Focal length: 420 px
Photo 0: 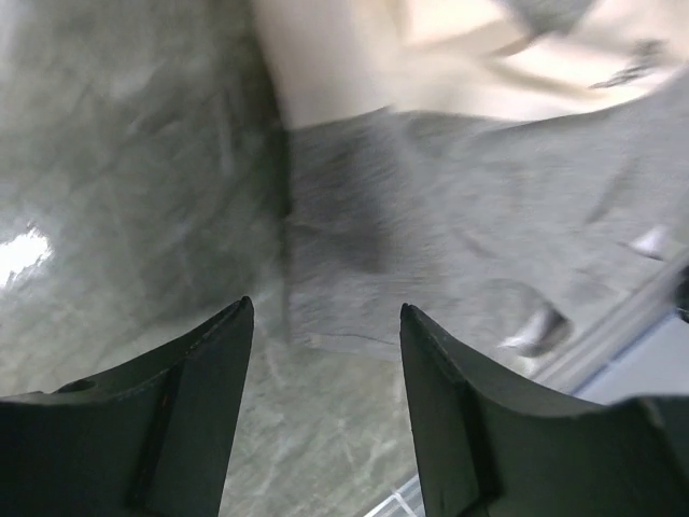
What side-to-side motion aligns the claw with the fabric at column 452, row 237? right by 56 millimeters
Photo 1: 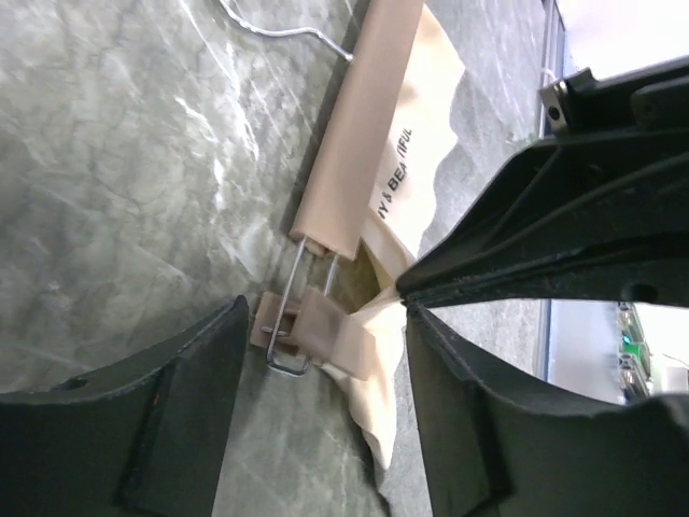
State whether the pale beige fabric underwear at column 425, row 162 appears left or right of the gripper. right
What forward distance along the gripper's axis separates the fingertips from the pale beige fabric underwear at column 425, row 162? 141 millimeters
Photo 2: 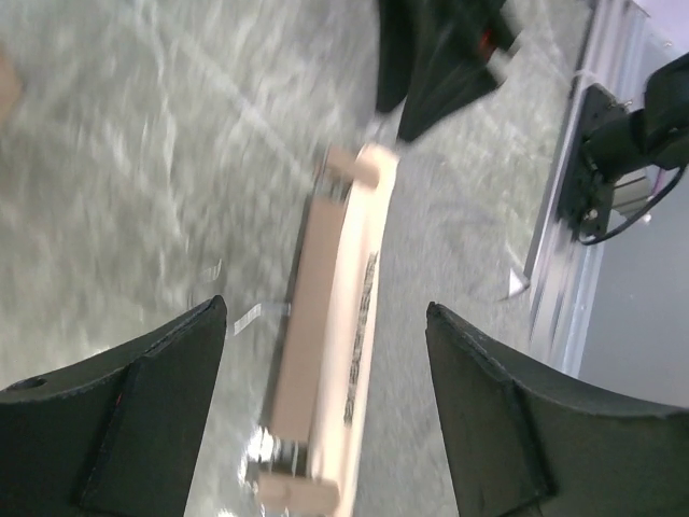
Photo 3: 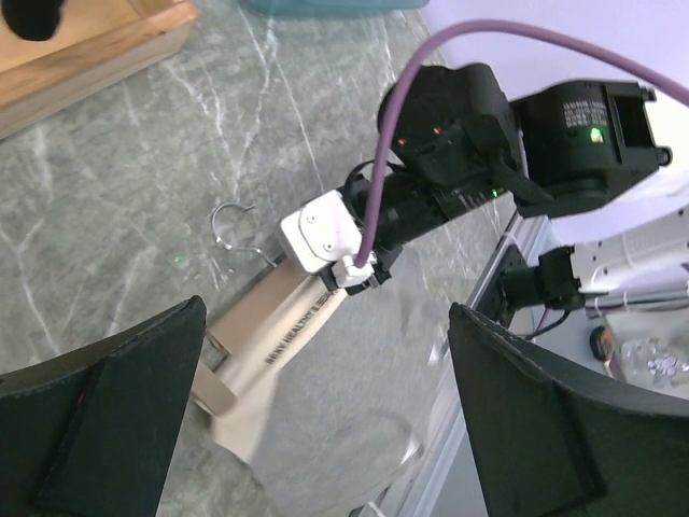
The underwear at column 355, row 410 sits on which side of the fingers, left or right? right
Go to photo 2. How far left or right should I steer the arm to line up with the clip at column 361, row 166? right by 19 millimeters
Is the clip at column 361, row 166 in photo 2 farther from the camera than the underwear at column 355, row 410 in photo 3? no
